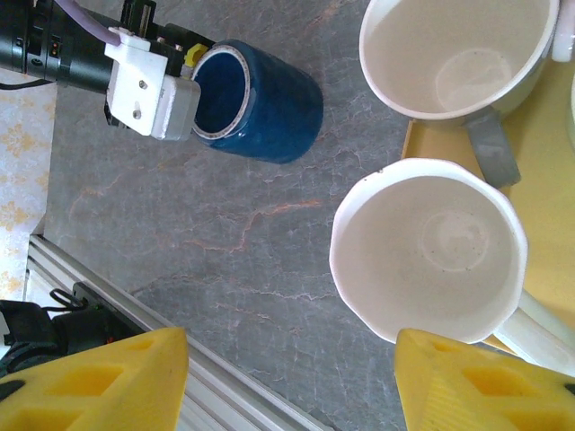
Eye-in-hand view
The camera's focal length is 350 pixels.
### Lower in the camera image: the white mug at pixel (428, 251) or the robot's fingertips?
the robot's fingertips

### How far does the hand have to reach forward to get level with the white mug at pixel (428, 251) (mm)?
~142 mm

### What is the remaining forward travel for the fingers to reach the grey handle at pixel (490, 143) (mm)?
~89 mm

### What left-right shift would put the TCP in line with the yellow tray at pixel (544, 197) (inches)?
6.2 in right

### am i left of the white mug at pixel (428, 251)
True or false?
true

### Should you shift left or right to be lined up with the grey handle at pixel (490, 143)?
right

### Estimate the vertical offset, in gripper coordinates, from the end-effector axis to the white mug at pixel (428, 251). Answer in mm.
61 mm down

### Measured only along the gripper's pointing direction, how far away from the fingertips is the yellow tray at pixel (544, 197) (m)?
~0.131 m

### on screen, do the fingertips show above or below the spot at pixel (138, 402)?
above

